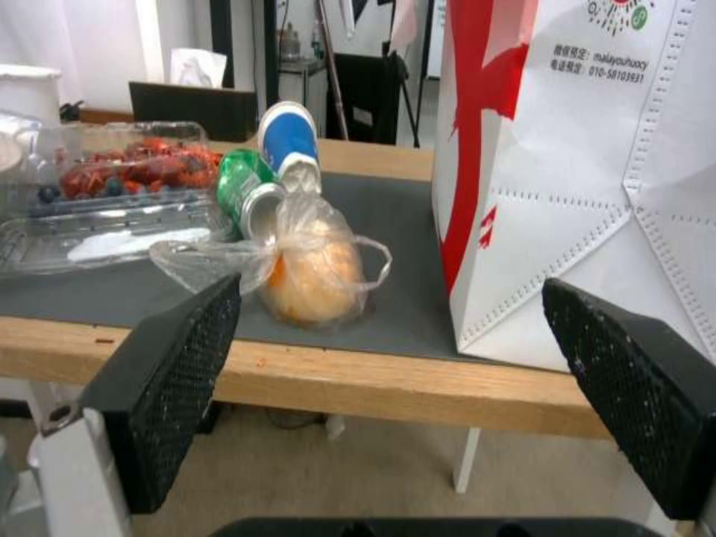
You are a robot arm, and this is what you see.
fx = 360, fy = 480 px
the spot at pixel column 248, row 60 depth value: 117.7 cm
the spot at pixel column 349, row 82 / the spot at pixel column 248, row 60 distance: 160.7 cm
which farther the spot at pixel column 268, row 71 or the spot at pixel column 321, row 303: the spot at pixel column 268, row 71
